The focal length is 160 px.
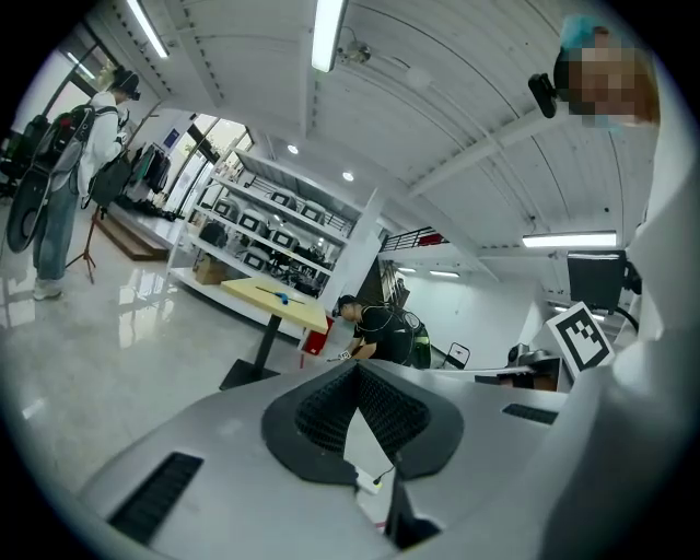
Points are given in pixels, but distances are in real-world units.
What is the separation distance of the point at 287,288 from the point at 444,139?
254.0 cm

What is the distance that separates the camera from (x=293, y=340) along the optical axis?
6.607ft

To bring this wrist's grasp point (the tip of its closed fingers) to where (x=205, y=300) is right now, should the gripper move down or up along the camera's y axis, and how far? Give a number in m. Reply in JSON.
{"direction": "down", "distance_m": 0.172}

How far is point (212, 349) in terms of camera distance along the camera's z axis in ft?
3.581

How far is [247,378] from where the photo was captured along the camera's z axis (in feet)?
3.342

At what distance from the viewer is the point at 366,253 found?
4.538 m

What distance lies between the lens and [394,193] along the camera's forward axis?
2.468 meters

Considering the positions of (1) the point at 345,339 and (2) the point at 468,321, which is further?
(2) the point at 468,321

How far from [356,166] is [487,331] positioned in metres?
4.458

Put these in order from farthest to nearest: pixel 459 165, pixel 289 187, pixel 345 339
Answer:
pixel 345 339 > pixel 289 187 > pixel 459 165

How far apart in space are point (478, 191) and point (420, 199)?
3.214 ft

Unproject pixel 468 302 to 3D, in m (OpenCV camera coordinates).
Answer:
(3.210, 0.561, 4.061)

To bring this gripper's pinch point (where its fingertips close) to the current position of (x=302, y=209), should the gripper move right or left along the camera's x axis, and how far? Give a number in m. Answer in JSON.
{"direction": "left", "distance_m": 0.616}

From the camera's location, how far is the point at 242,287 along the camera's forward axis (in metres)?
0.826

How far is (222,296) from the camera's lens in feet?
5.586

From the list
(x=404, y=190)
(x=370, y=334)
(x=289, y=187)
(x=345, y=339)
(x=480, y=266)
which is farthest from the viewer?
(x=480, y=266)

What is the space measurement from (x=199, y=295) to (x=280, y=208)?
60.18 inches

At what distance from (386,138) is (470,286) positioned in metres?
4.308

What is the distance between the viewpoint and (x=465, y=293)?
4264mm

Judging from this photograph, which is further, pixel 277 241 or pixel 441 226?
pixel 441 226

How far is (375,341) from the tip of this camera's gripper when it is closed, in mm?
1207

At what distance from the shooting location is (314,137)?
2.075 metres

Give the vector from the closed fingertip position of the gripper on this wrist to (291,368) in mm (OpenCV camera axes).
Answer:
(-616, 791, 1358)

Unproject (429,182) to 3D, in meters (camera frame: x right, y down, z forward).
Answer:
(1.047, -1.387, 1.968)

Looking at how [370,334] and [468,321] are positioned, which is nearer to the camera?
[370,334]

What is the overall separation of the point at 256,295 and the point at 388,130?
7.695 feet

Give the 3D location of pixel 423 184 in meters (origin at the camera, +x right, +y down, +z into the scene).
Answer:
(1.018, -1.420, 2.086)
